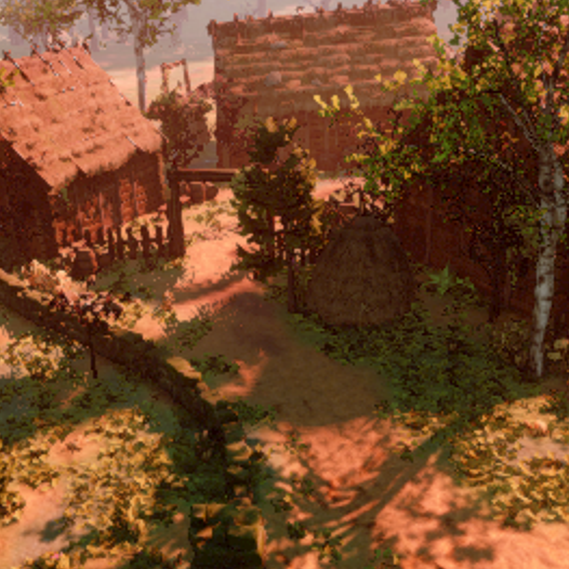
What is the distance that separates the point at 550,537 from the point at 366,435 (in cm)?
453

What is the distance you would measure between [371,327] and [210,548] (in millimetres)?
12241

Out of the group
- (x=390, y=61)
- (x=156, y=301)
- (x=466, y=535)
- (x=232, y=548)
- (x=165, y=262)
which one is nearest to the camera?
(x=232, y=548)

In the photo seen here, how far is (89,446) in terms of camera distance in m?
16.6

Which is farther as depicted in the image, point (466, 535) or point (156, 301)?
point (156, 301)

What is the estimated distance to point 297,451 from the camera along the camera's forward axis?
55.3 ft

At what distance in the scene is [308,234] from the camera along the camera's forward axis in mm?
20769

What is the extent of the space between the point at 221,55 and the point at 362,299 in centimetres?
2360

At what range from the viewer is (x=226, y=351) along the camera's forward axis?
2143cm

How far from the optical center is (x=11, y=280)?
23.3 meters

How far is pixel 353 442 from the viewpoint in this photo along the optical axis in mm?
17321

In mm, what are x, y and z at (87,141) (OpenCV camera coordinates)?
(-8737, -6269, 29393)

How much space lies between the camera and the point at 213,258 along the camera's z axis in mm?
27764

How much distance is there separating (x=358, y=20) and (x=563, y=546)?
3391cm

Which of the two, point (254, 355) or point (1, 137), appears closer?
point (254, 355)

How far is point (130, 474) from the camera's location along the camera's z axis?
51.2 ft

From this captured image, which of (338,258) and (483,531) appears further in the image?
(338,258)

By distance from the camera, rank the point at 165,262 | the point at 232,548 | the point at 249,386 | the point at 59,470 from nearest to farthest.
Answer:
the point at 232,548 < the point at 59,470 < the point at 249,386 < the point at 165,262

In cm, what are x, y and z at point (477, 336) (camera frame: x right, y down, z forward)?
(531, 152, 2147)

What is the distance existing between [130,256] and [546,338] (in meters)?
15.2

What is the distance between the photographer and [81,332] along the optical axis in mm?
20899

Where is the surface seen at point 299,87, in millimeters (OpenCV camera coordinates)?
(498, -10894, 39469)

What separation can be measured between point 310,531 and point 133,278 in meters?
14.1
